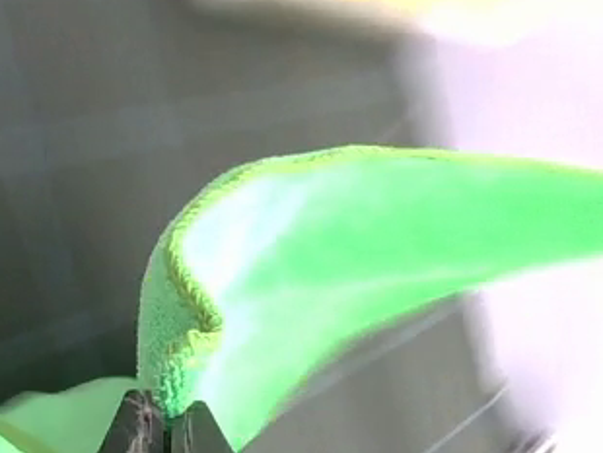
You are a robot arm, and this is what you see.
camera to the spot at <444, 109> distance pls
79 centimetres

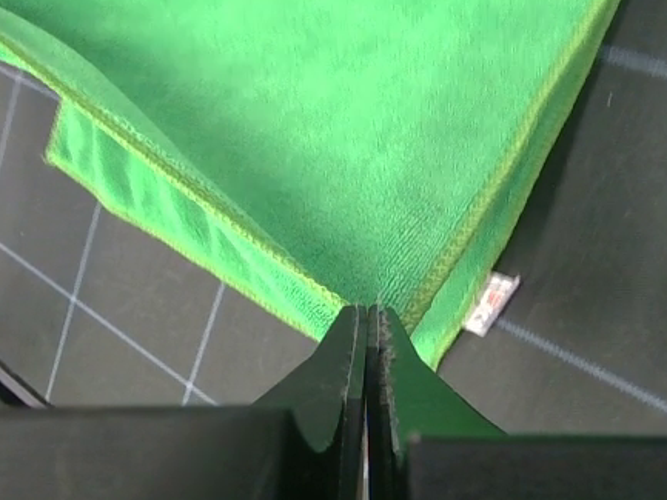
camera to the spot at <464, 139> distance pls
23 centimetres

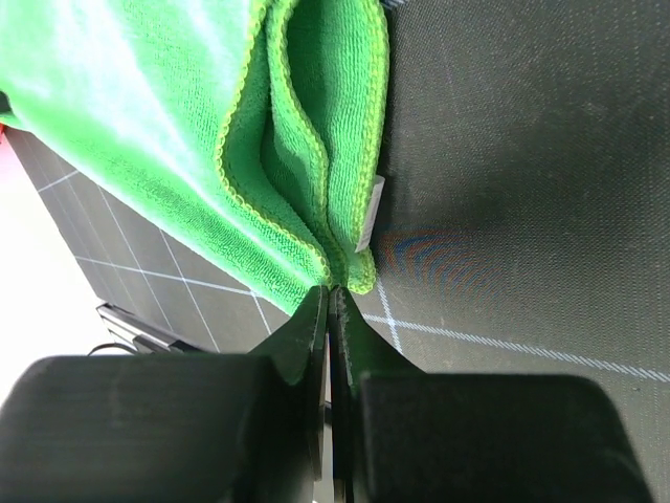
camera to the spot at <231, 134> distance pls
14 centimetres

